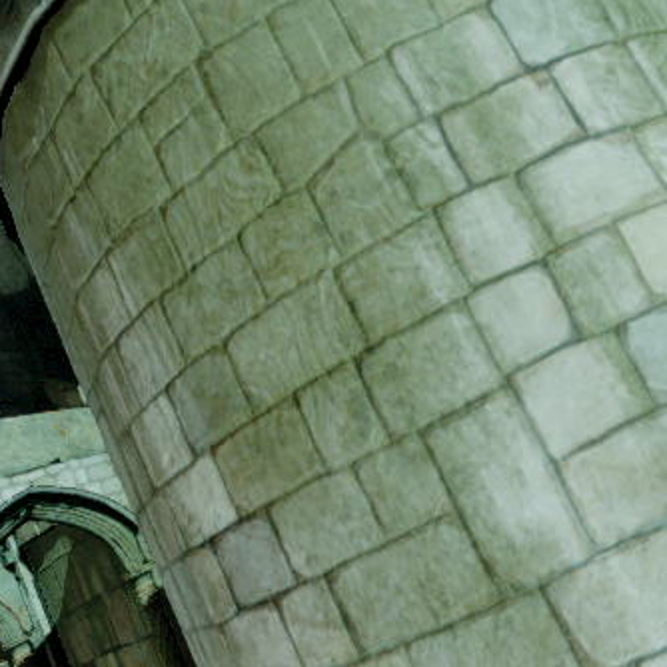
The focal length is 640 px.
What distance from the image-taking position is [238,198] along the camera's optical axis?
117 inches

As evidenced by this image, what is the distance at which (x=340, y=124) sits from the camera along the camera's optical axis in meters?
2.81

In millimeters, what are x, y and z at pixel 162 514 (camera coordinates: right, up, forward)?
(-876, -973, 3564)

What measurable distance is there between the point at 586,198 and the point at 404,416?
3.84ft

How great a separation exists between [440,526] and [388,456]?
0.35 m

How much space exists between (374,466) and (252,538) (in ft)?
2.48

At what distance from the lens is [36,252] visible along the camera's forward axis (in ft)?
14.0

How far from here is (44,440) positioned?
31.6 ft

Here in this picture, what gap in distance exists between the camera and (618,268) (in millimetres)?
2444

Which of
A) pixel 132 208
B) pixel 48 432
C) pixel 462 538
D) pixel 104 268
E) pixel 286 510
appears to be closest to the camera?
pixel 462 538

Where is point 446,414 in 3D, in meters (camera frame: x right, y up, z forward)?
(0.46, -0.33, 2.51)

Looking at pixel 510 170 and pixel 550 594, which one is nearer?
pixel 550 594

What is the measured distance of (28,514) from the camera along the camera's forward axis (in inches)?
367

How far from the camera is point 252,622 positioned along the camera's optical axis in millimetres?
3068

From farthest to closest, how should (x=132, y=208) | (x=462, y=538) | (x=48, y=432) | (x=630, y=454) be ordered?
(x=48, y=432), (x=132, y=208), (x=462, y=538), (x=630, y=454)

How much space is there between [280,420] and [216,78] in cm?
156

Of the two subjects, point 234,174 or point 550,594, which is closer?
point 550,594

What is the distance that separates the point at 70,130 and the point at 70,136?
3 centimetres

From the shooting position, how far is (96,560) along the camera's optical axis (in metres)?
11.4

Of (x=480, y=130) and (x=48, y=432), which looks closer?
(x=480, y=130)

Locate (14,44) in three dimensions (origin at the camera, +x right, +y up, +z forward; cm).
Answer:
(-163, 151, 380)

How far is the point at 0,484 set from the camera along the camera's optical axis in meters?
8.99

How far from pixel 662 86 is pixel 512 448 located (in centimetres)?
176
